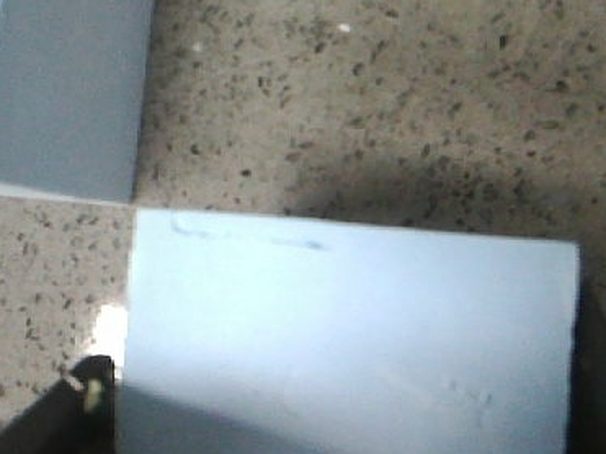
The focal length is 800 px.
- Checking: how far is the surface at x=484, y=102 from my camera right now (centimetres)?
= 17.8
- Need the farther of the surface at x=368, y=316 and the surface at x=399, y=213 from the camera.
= surface at x=399, y=213
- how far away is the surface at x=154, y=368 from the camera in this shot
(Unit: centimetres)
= 9.5
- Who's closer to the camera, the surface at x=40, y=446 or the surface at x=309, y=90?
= surface at x=40, y=446
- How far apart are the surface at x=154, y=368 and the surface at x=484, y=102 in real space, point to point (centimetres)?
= 11.1
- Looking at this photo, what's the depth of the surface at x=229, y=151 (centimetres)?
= 19.0
